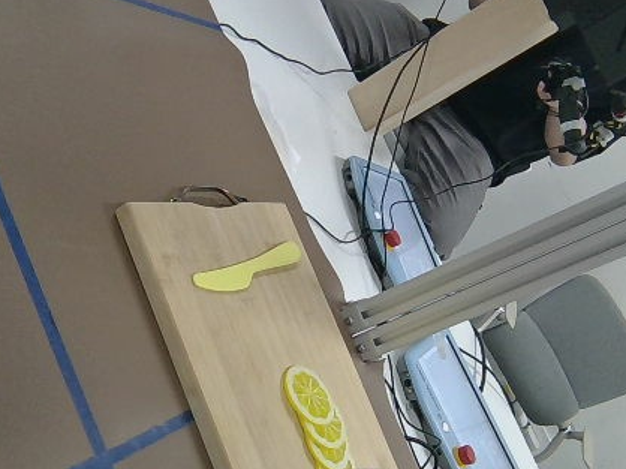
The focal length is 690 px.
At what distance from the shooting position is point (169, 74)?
70.3 cm

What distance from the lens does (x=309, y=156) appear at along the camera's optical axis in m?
1.138

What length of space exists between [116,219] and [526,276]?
384mm

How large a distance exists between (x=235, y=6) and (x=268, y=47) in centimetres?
8.5

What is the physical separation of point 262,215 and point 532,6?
0.811 meters

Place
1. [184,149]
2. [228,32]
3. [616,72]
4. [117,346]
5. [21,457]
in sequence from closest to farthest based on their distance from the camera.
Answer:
[21,457] → [117,346] → [184,149] → [228,32] → [616,72]

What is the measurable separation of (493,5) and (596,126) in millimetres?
289

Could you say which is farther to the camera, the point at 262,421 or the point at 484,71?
the point at 484,71

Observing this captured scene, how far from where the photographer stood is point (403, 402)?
1.019 meters

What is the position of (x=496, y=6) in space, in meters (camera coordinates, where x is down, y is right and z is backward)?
(-0.411, 0.331, -1.284)

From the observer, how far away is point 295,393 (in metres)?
0.592

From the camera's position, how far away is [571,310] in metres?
2.272

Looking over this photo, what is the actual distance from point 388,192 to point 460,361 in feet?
1.081

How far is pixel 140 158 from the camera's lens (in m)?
0.603

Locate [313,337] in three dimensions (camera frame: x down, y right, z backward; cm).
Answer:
(10.1, 0.1, -66.9)

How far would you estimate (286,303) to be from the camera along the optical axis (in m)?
0.656

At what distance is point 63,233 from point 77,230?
0.012 m

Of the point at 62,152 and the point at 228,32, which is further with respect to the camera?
the point at 228,32

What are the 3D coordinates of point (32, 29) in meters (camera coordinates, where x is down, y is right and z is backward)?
(-0.165, -0.226, -0.564)

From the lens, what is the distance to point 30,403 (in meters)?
0.409

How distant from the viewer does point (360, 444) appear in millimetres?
653

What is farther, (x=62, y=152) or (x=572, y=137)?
(x=572, y=137)

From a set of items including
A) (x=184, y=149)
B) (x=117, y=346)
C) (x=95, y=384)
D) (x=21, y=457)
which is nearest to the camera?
(x=21, y=457)
